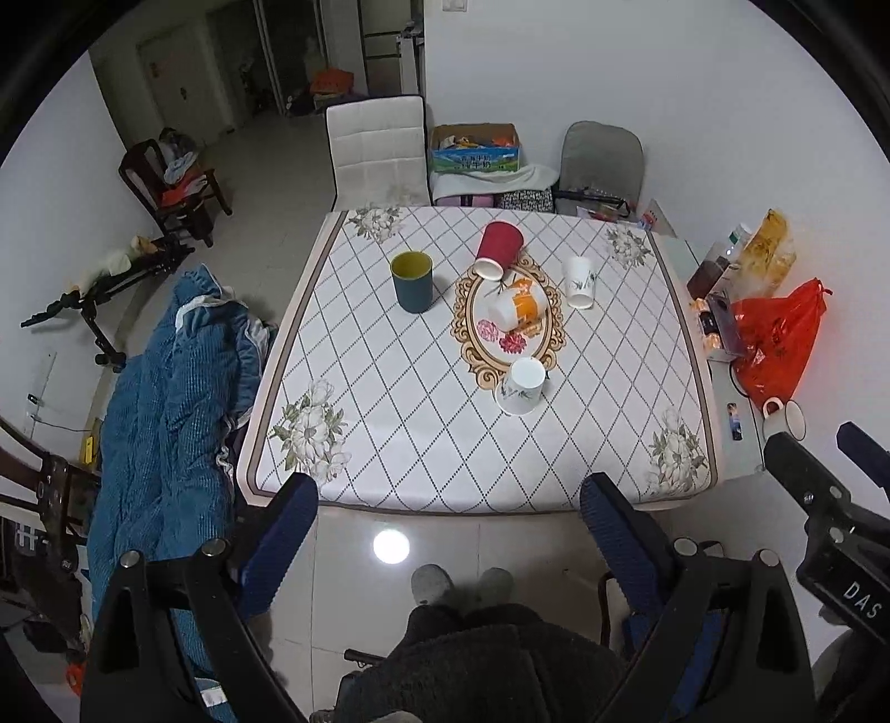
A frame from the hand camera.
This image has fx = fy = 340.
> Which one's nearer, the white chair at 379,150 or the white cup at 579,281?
the white cup
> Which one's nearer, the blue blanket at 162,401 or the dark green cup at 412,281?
the dark green cup
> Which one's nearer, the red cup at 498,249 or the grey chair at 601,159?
the red cup
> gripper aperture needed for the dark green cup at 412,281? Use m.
0.070 meters
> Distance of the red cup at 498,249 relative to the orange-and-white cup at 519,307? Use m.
0.149 meters
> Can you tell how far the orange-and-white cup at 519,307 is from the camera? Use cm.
56.9 centimeters
